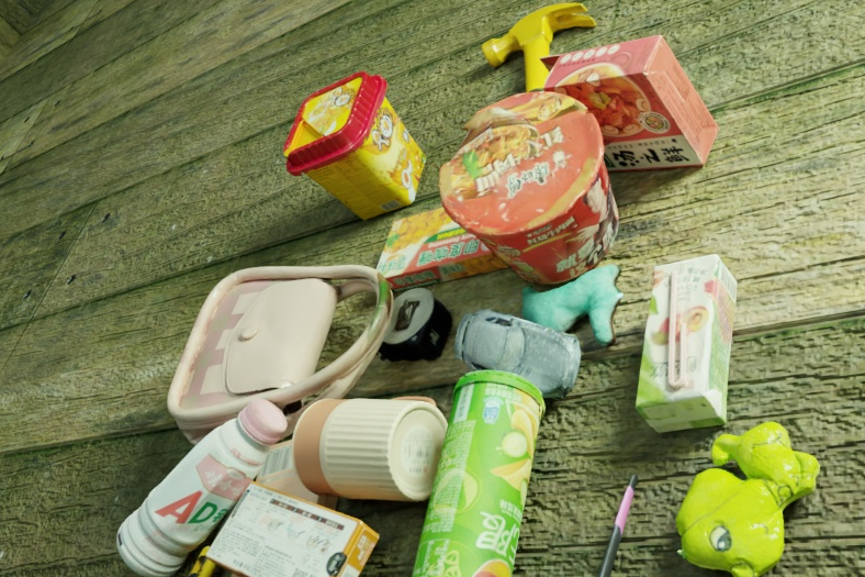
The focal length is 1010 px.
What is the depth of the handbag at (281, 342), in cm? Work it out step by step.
Opposite edges: (182, 353), (377, 353)
Physical size: about 18.6 cm
Apparent size = 377 - 182 = 195 px
Depth = focal length * physical size / apparent size = 1010 * 18.6 / 195 = 96.3 cm
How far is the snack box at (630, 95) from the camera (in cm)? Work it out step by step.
Opposite edges: (543, 88), (695, 88)
Physical size: about 12.9 cm
Apparent size = 695 - 543 = 152 px
Depth = focal length * physical size / apparent size = 1010 * 12.9 / 152 = 85.7 cm
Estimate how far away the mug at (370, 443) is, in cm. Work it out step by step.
Opposite edges: (292, 439), (444, 439)
Physical size: about 12.5 cm
Apparent size = 444 - 292 = 152 px
Depth = focal length * physical size / apparent size = 1010 * 12.5 / 152 = 83.1 cm
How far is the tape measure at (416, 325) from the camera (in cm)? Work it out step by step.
Opposite edges: (388, 331), (451, 331)
Physical size: about 5.8 cm
Apparent size = 451 - 388 = 63 px
Depth = focal length * physical size / apparent size = 1010 * 5.8 / 63 = 93.0 cm
